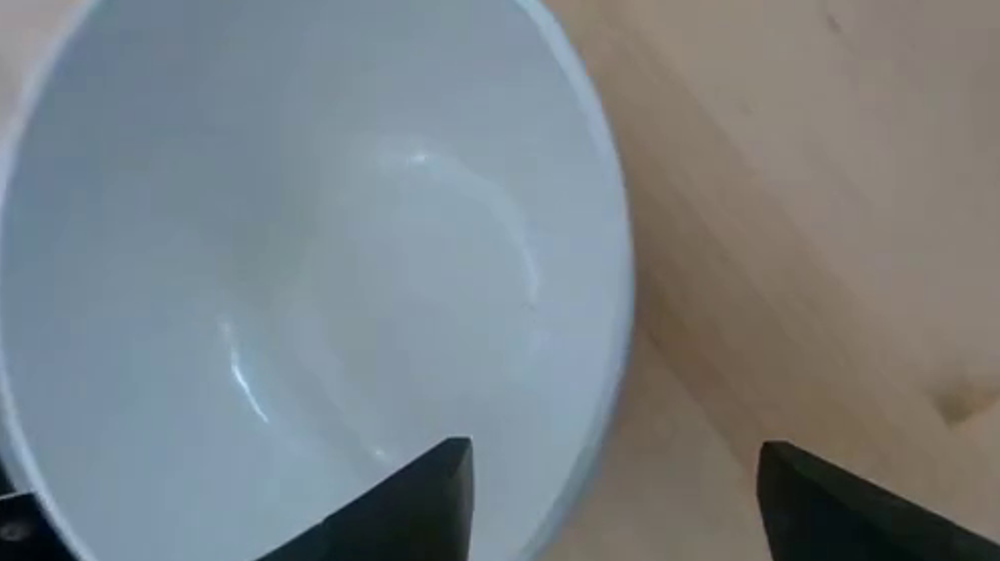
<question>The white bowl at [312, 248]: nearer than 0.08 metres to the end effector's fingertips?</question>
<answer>No</answer>
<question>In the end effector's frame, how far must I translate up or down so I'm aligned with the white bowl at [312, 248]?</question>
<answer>Up: 0.021 metres</answer>
